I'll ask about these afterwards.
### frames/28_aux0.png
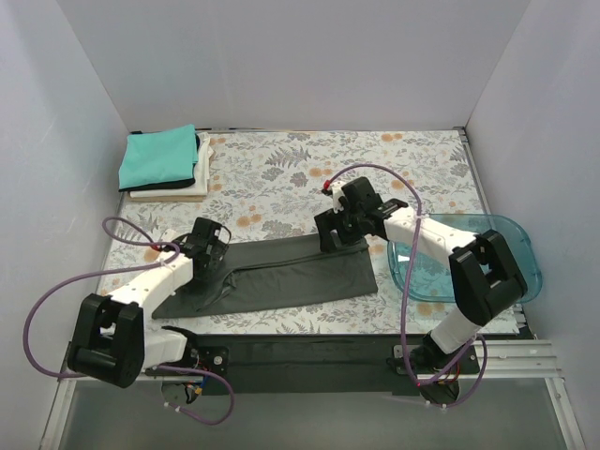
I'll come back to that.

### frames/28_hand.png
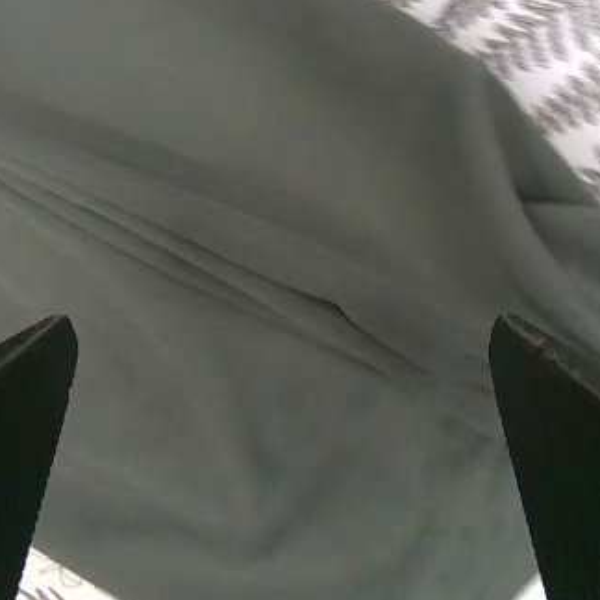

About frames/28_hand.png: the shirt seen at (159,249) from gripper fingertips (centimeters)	7.5
